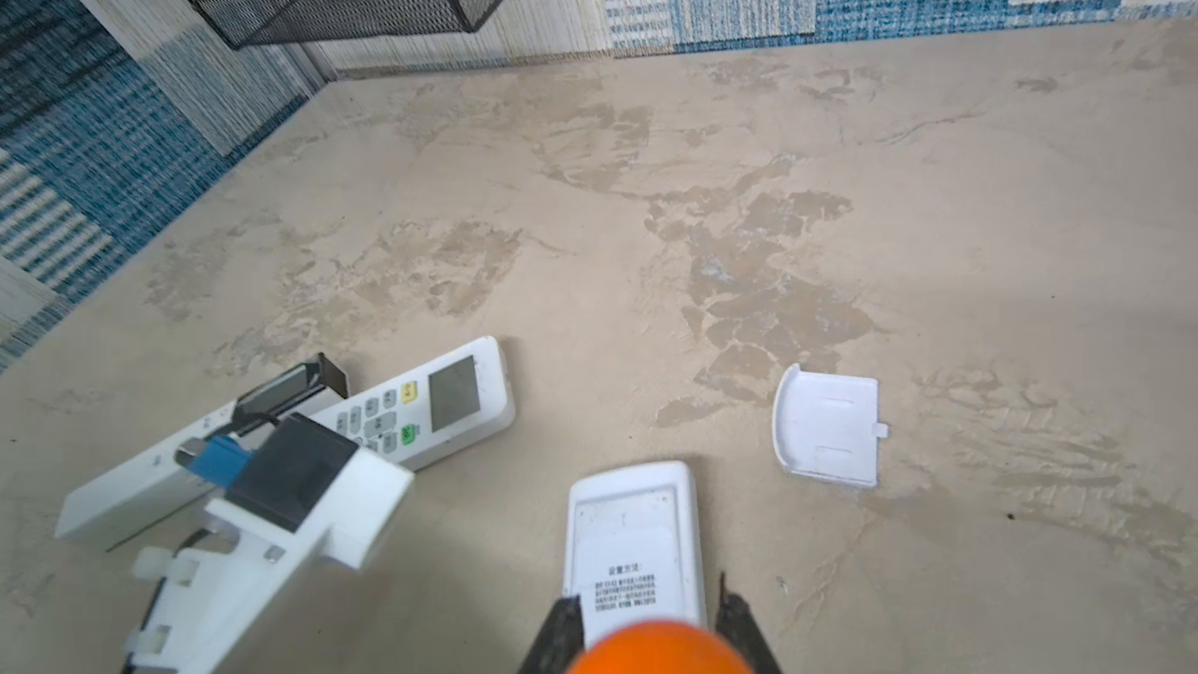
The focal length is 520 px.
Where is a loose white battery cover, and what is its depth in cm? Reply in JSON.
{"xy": [827, 425], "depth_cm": 23.0}
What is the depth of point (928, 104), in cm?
34.5
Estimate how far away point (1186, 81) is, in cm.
30.3
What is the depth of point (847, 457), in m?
0.220
